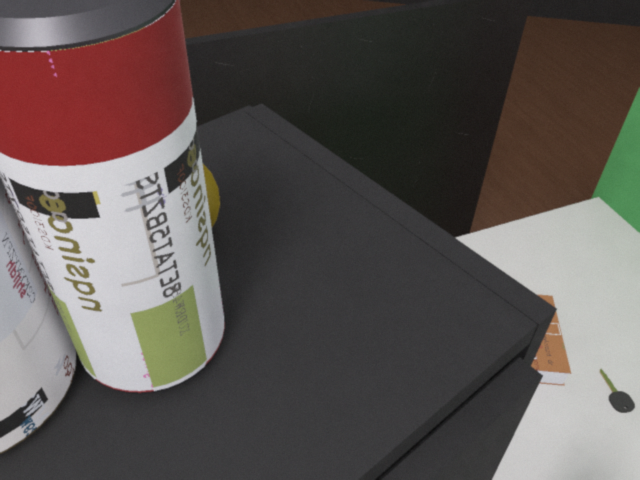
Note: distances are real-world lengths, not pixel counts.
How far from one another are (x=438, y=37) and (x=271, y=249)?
0.889m

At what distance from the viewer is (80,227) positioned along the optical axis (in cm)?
15.3

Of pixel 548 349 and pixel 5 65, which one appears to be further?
pixel 548 349

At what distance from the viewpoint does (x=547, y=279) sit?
0.873m

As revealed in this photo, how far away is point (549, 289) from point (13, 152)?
2.710ft

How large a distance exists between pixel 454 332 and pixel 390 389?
37 millimetres

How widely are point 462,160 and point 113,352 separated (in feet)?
3.833

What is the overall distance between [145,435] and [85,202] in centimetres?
9.1

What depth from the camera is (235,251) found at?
263 mm

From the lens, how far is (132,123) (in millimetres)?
139

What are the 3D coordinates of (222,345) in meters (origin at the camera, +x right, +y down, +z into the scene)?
(-0.037, 0.040, 0.227)

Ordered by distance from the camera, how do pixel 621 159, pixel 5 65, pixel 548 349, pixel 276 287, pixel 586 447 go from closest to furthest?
pixel 5 65 → pixel 276 287 → pixel 586 447 → pixel 548 349 → pixel 621 159

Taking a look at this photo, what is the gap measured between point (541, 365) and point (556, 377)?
0.025 metres

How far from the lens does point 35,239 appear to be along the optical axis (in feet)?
0.536

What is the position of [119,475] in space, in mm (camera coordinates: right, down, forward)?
(-63, 74, 190)

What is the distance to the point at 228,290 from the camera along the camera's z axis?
0.247m

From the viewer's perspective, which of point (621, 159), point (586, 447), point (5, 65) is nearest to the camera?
point (5, 65)

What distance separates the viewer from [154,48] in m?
0.134

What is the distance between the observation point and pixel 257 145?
1.050ft

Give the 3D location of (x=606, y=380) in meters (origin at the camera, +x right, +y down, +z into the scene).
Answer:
(0.354, 0.174, 0.748)

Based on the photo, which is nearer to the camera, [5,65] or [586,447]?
[5,65]

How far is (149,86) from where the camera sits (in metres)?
0.137

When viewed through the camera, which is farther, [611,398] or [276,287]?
[611,398]
